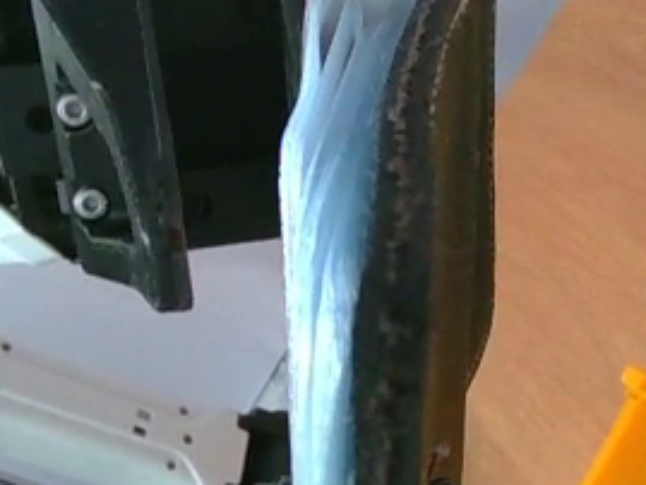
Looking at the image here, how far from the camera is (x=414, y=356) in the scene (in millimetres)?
75

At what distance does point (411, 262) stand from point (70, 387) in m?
0.50

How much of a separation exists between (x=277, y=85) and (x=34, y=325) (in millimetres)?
708

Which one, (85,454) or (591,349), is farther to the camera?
(591,349)

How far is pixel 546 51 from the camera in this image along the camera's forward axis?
78.3 centimetres

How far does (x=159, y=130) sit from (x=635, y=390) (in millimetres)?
335

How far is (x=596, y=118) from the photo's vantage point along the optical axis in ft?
2.24

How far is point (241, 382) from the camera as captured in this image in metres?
0.95

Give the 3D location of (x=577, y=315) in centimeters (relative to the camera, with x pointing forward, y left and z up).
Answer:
(61.0, -16.5, -4.7)

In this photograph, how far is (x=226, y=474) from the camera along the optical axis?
1.861 ft

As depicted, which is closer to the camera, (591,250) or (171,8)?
(171,8)

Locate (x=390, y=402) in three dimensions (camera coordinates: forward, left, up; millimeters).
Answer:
(74, -5, -12)

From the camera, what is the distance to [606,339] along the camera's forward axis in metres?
0.58

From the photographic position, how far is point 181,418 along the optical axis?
1.875 ft

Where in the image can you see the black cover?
(450, 181)

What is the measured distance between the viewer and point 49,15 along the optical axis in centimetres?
17.8

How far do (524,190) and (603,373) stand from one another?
0.646 feet

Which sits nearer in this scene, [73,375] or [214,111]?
[214,111]
